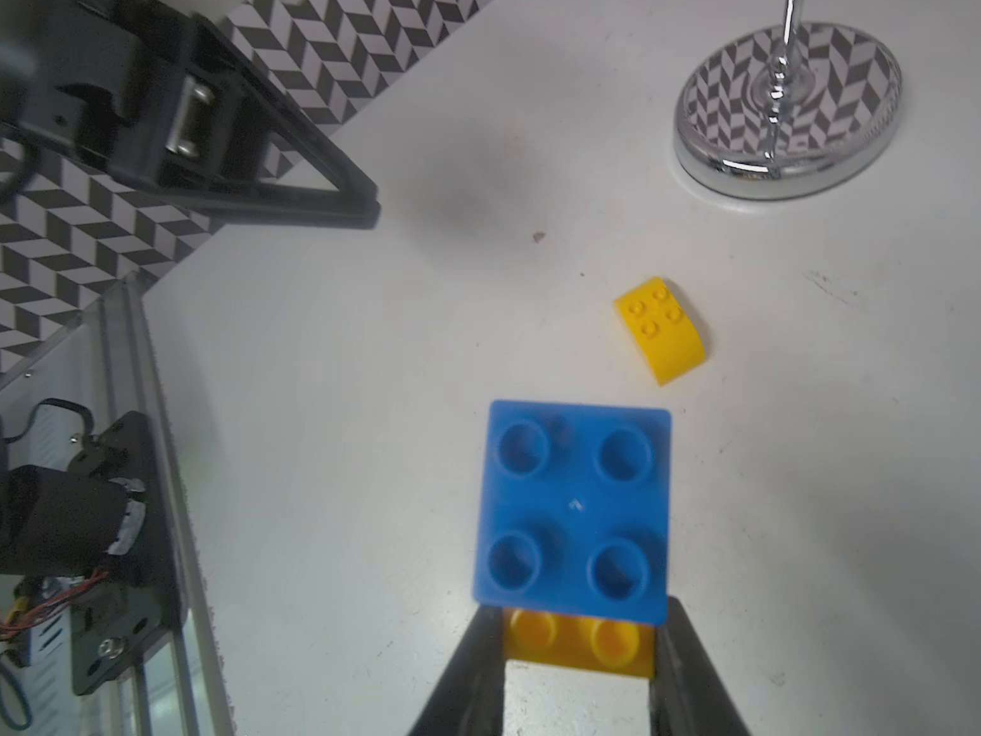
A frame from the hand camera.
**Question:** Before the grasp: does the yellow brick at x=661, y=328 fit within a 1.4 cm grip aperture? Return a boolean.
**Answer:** False

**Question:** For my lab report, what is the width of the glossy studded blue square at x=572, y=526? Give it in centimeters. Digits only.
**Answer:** 3.0

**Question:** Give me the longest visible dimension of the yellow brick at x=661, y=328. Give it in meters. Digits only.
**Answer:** 0.052

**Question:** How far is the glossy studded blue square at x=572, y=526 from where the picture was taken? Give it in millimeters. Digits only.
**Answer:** 69

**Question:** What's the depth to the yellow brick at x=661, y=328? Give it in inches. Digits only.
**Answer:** 9.3

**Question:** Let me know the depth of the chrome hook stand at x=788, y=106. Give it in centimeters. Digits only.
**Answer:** 27.0

